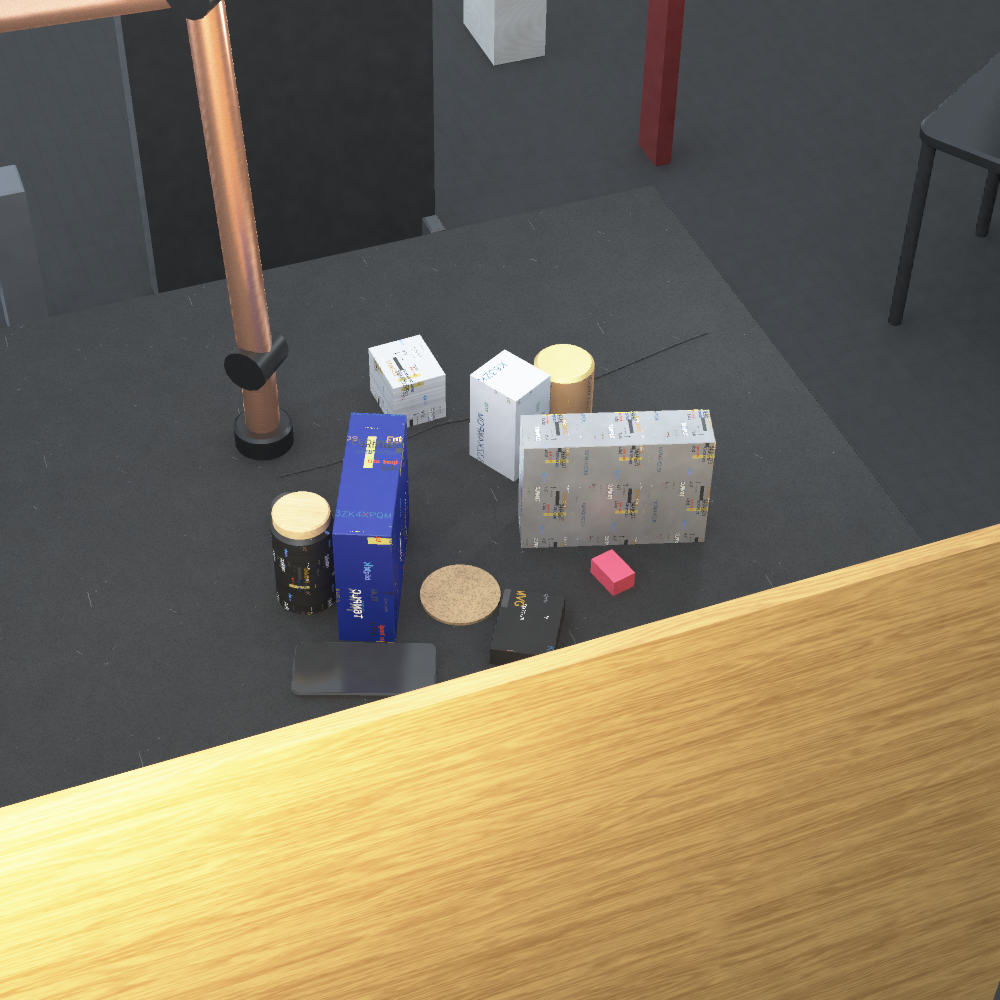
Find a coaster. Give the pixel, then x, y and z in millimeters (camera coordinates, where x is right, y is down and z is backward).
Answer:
[460,595], at (-45, 109, -2232)

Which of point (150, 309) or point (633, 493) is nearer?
point (633, 493)

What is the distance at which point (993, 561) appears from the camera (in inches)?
71.41

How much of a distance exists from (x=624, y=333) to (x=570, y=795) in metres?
0.921

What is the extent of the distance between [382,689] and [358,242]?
6.713 ft

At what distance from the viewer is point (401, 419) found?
220.0 centimetres

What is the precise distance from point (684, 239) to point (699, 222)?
1486 millimetres

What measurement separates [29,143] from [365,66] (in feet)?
3.331

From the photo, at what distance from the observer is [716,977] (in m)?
2.153

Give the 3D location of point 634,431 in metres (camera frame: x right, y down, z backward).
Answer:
(0.152, -0.077, -2.205)

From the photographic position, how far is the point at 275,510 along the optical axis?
7.019ft

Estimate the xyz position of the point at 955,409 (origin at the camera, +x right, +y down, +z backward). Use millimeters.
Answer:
(879, -175, -3764)

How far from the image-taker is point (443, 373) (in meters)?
2.410

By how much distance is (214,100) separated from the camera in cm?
206.1

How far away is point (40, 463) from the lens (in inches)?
94.03

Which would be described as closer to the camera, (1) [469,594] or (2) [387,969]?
(2) [387,969]

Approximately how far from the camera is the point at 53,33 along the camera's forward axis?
4.717 m

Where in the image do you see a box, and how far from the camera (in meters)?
(614, 478), 2.223 meters

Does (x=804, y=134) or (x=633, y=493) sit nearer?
(x=633, y=493)
